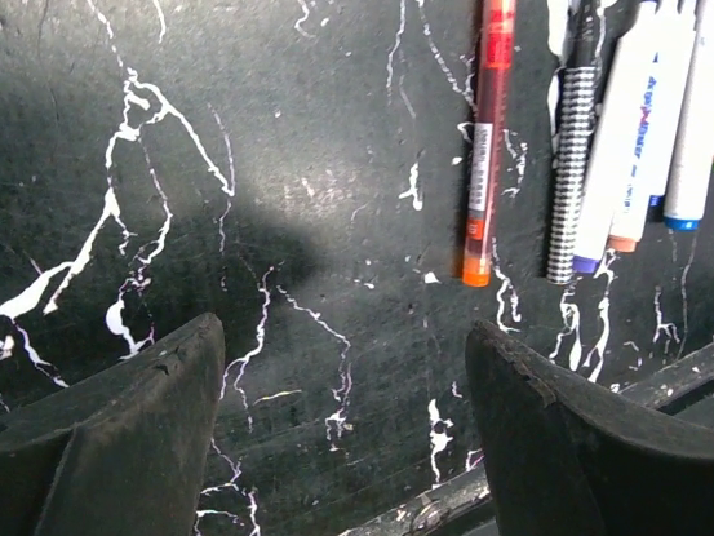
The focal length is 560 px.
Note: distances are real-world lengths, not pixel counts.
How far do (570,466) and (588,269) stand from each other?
169 millimetres

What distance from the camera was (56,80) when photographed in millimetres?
132

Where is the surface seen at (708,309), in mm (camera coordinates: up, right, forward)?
(-23, 192, 305)

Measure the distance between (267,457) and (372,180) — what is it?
10.1 centimetres

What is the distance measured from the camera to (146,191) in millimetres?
149

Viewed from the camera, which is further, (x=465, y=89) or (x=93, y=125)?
(x=465, y=89)

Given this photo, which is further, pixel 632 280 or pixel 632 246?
pixel 632 280

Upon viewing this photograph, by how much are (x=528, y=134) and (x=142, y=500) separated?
0.177 metres

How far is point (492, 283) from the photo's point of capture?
8.66 inches

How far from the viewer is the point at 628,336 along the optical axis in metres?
0.275

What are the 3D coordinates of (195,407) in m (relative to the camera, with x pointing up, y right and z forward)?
(-0.030, -0.035, 0.121)

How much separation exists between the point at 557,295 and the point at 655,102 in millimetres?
87

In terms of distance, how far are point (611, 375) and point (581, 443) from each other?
0.226 metres

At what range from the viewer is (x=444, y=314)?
0.213 meters

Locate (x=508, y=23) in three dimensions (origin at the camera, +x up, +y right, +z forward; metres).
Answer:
(0.079, 0.049, 0.179)

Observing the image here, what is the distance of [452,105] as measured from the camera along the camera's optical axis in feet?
0.617

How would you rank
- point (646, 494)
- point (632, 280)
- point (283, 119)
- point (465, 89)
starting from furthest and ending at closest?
point (632, 280), point (465, 89), point (283, 119), point (646, 494)

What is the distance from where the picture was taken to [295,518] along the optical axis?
0.206 meters

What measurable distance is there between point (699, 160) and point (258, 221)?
7.78 inches

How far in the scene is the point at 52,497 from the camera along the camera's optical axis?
6.4cm

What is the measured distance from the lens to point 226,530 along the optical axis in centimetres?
19.3

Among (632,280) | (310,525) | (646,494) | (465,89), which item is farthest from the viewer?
(632,280)
